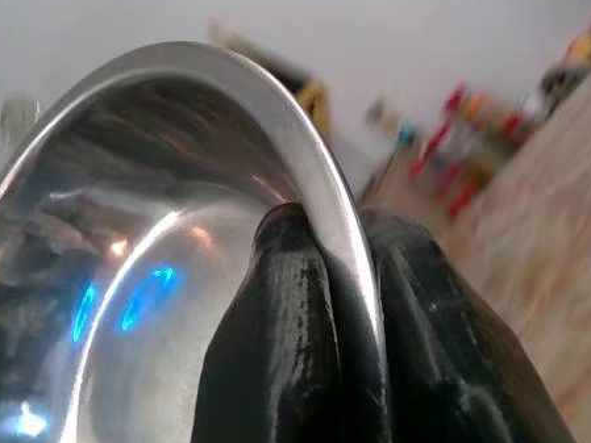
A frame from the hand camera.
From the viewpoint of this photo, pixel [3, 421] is 0.173 m away.
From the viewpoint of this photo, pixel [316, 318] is 0.063 m away.
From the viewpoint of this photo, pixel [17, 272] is 0.172 m away.
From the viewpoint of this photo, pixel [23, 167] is 0.165 m away.
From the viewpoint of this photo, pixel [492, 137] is 0.928 m away.
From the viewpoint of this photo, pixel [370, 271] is 0.072 m away.
